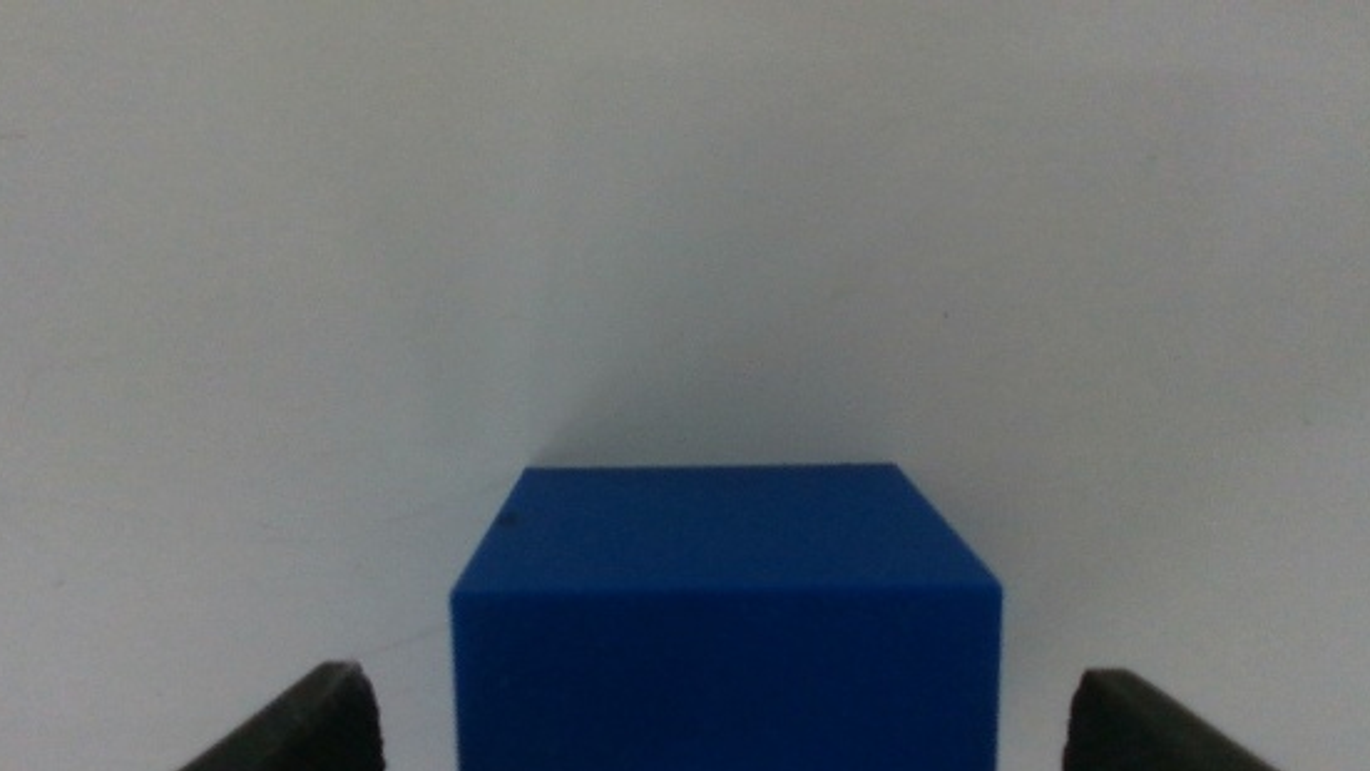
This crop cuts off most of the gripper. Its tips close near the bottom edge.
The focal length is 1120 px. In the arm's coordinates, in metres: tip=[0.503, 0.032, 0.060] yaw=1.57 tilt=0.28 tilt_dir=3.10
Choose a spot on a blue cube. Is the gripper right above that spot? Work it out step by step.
Blue cube: pixel (727, 697)
Going straight down, the gripper lands at: (716, 757)
Offset right in the picture: about 0.000 m
Offset up in the picture: about 0.009 m
Picture right, in the arm's axes = (cos(yaw), sin(yaw)) = (cos(1.57), sin(1.57)) = (0.001, 1.000)
Picture up, in the arm's axes = (-sin(yaw), cos(yaw)) = (-1.000, 0.001)
Move = offset right * picture right + offset up * picture up = 0.000 * (0.001, 1.000) + 0.009 * (-1.000, 0.001) = (-0.009, 0.000) m
New position = tip + move = (0.503, 0.032) + (-0.009, 0.000) = (0.494, 0.032) m
Length of the move = sqrt((-0.009)^2 + 0.000^2) = 0.009 m
Lined up (within 0.02 m)? 0.009 < 0.02, so yes
